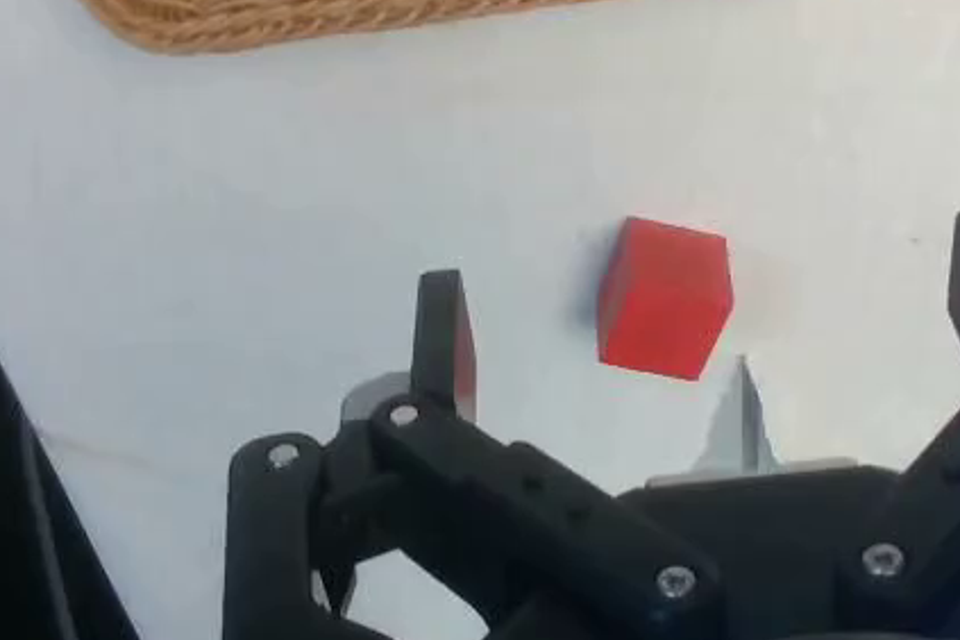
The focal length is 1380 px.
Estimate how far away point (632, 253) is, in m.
0.620
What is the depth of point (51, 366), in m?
0.706
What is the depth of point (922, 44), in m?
0.573
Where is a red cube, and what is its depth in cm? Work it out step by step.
Position in the image: (663, 307)
Edge pixels: (650, 371), (682, 227)
Apparent span = sqrt((682 - 650)^2 + (371 - 227)^2) = 148 px
Real span: about 6.8 cm
Distance = focal length * real span / apparent span = 1380 * 6.8 / 148 = 63.4 cm
